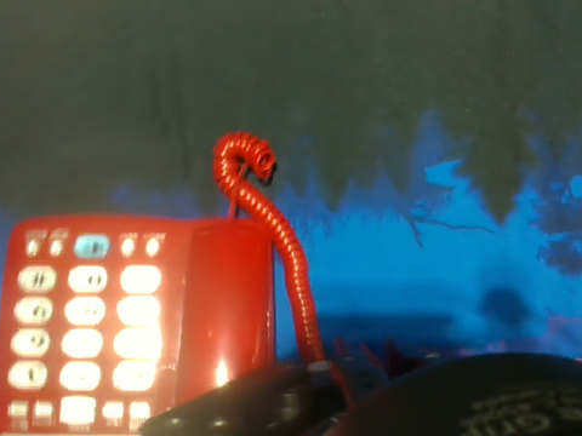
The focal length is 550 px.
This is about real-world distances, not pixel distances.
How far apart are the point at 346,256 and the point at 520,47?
0.586 feet

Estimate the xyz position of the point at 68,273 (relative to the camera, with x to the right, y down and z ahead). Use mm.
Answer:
(-134, 33, 327)

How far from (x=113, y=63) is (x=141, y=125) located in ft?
0.146

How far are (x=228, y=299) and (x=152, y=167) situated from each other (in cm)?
10.2

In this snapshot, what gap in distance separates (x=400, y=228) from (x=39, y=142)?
243mm

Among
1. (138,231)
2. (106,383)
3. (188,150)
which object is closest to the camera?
(106,383)

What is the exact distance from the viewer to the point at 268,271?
1.105 ft

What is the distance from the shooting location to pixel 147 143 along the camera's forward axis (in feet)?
1.172

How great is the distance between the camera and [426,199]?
36.1 centimetres

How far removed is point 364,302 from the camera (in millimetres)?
358

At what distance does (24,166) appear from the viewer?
14.03 inches

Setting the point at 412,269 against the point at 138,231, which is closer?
the point at 138,231

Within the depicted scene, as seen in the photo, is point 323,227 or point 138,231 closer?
point 138,231

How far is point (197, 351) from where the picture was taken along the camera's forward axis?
1.048 feet

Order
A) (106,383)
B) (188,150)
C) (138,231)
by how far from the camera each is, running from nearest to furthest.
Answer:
(106,383) < (138,231) < (188,150)

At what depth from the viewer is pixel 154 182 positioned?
0.357 m

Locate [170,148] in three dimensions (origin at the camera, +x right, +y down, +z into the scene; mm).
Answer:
(-79, -46, 357)

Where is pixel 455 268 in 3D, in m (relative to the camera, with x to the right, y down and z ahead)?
(0.107, 0.033, 0.360)

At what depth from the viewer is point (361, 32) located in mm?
364

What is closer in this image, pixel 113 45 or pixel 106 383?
pixel 106 383

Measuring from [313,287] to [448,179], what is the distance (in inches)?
4.44

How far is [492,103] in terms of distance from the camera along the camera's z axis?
1.192ft

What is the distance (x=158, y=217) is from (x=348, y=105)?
145 mm
